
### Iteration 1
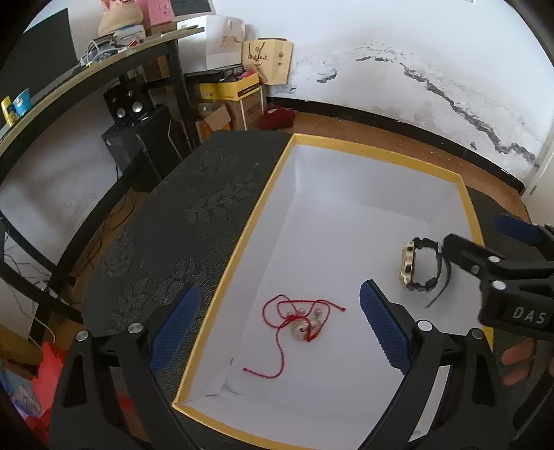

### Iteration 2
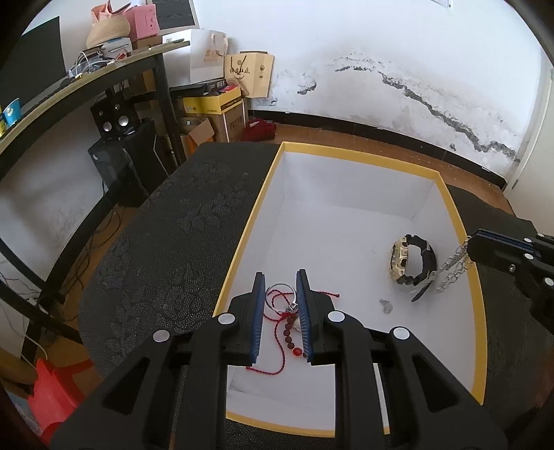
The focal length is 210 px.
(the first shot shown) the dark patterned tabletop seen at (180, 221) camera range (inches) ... 12.5
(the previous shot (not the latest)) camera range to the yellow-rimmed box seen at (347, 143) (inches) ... 9.5
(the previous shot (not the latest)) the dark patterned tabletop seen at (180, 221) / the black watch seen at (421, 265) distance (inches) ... 14.6
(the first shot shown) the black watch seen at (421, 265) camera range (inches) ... 9.7
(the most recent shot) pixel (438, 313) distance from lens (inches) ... 7.6
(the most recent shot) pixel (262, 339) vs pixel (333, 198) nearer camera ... pixel (262, 339)
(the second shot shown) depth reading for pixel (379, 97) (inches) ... 45.9
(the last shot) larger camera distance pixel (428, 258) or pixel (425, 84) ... pixel (425, 84)
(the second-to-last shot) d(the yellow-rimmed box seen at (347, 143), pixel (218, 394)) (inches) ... 12.7
